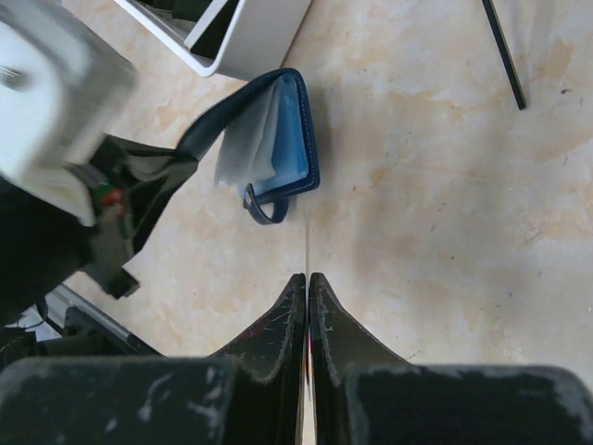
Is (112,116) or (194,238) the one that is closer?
(112,116)

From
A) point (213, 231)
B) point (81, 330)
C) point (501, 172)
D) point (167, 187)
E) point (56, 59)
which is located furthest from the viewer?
point (81, 330)

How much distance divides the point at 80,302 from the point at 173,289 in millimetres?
219

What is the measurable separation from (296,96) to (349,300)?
13.9cm

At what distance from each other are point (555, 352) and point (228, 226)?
0.26 metres

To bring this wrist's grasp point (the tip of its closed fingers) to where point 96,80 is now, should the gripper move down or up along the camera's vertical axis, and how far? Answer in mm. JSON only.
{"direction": "up", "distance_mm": 62}

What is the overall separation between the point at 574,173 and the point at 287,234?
7.45 inches

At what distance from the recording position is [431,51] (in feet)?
0.77

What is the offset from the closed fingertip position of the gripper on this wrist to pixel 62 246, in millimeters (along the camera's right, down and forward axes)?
(-105, -11, 28)

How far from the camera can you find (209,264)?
0.37 m

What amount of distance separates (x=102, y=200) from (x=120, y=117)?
0.37m

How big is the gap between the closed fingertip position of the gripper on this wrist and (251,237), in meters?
0.19

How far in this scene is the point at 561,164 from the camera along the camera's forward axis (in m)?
0.19

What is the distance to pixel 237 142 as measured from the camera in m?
0.28

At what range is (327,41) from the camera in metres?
0.29

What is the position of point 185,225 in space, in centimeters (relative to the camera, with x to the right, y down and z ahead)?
(-10.7, 0.3, 39.6)

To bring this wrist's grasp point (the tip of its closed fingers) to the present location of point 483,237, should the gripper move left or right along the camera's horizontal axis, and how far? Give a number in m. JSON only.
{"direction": "right", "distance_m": 0.097}

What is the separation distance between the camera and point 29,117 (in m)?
0.11

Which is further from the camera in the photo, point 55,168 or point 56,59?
point 55,168

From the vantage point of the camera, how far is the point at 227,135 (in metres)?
0.28

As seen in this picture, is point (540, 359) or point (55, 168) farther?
point (540, 359)

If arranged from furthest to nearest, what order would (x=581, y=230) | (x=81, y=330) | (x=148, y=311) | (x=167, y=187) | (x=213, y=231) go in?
(x=81, y=330)
(x=148, y=311)
(x=213, y=231)
(x=167, y=187)
(x=581, y=230)

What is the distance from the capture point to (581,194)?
183 millimetres

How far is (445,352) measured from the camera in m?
0.23

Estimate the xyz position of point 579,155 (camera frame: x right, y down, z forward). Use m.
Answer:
(0.136, -0.032, 0.184)

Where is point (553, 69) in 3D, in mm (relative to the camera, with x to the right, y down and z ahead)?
(128, -76, 191)

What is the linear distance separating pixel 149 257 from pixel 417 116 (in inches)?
12.68
